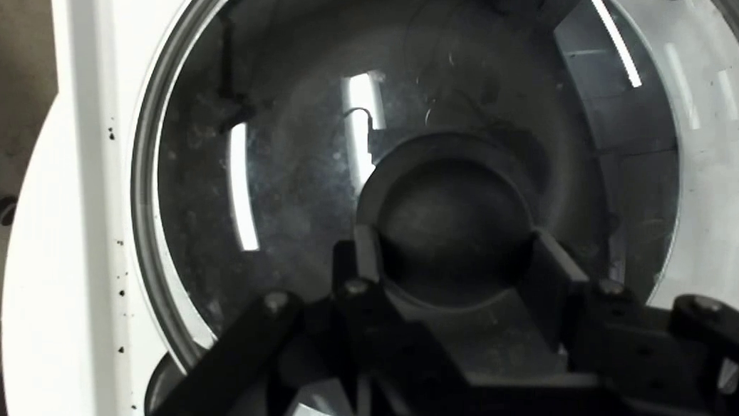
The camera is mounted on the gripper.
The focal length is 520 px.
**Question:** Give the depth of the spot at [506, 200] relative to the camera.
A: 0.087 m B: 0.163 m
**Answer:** B

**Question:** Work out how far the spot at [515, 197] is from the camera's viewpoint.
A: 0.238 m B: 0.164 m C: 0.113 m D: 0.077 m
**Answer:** B

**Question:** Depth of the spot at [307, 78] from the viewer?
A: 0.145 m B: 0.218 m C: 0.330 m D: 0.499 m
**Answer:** B

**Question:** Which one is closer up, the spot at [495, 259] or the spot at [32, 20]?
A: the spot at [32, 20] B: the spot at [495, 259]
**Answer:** B

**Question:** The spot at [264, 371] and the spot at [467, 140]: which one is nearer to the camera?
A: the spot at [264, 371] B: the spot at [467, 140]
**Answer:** A

